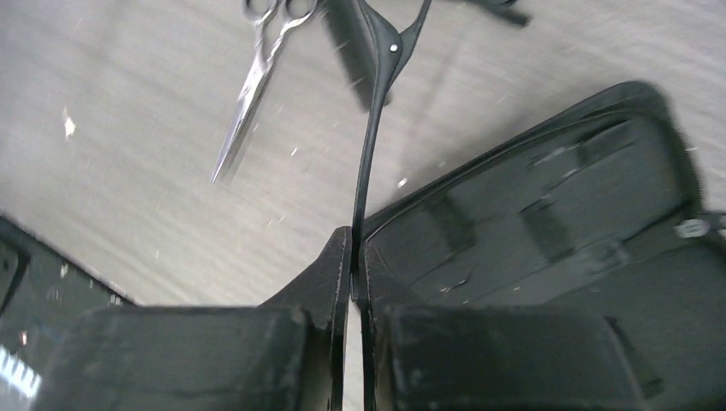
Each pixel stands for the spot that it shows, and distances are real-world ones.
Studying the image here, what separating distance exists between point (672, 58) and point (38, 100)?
463mm

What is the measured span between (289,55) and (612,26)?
0.679 feet

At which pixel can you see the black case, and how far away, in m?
(556,197), 0.219 m

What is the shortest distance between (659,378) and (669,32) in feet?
0.65

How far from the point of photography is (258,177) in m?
0.27

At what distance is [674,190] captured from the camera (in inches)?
8.38

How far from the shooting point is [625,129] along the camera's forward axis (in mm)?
202

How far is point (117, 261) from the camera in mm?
302

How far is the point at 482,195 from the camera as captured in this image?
21.9 cm

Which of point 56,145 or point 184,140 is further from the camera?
point 56,145

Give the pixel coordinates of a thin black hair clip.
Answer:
[365, 163]

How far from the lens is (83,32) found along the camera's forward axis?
11.51 inches

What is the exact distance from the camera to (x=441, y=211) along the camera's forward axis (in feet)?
0.73

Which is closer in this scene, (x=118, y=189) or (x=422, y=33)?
(x=422, y=33)

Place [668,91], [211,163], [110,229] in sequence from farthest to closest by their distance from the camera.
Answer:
[110,229] > [211,163] > [668,91]

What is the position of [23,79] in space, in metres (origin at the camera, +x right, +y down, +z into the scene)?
(-0.286, -0.107, 0.307)

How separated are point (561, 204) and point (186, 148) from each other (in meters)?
0.27

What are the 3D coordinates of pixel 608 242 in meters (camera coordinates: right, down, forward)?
(0.149, 0.022, 0.225)

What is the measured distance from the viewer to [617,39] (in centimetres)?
22.2
